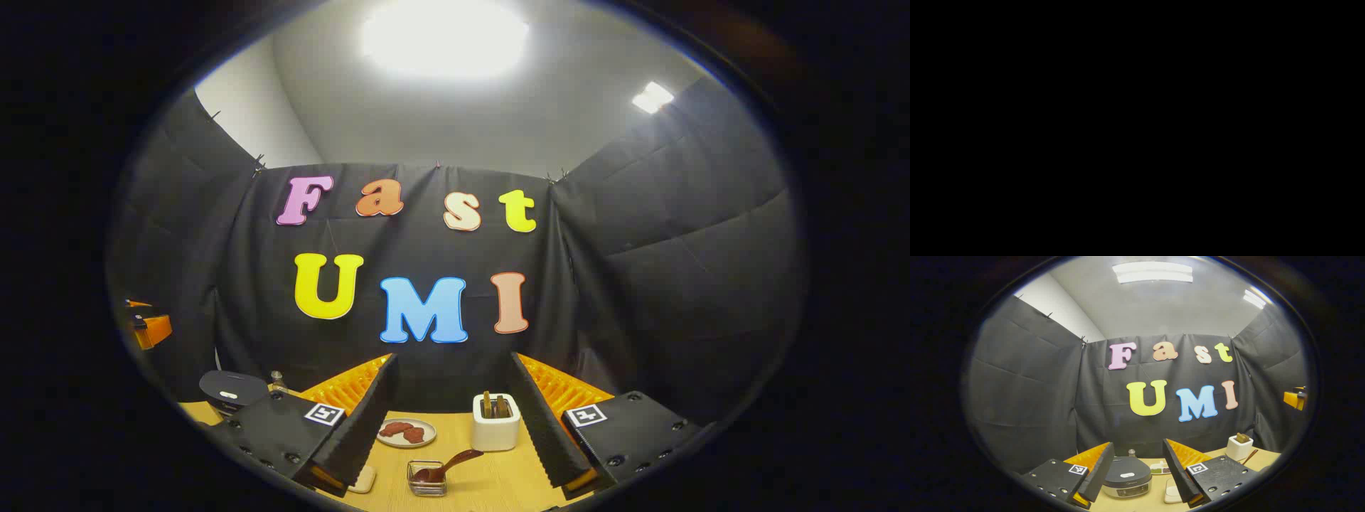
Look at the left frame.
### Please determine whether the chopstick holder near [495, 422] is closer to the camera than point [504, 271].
yes

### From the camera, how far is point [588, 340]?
85.3 centimetres.

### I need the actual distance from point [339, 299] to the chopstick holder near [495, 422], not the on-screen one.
approx 75.1 centimetres

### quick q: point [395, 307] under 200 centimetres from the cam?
yes

